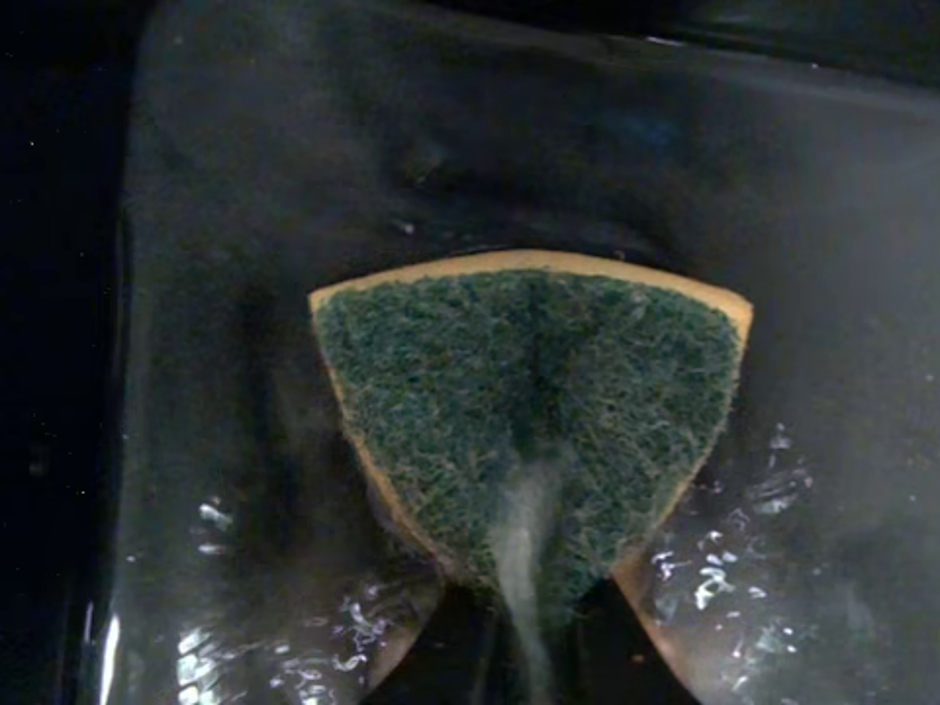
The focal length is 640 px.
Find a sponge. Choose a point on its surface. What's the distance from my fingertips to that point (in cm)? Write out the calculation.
Where the fingertips would meet: pixel (527, 577), depth ≈ 9.5 cm
Sponge: pixel (533, 369), depth ≈ 8.3 cm
Forward = object depth − fingertip depth = 8.3 − 9.5 = -1.2 cm
Right of the fingertips ≈ 0.1 cm
Down from the fingertips ≈ -3.2 cm
Straight-line distance = √(forward² + right² + down²) = √((-1.2)² + 0.1² + (-3.2)²) = 3.4 cm
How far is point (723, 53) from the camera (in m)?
0.102
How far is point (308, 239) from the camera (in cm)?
9.2
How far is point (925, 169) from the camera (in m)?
0.109
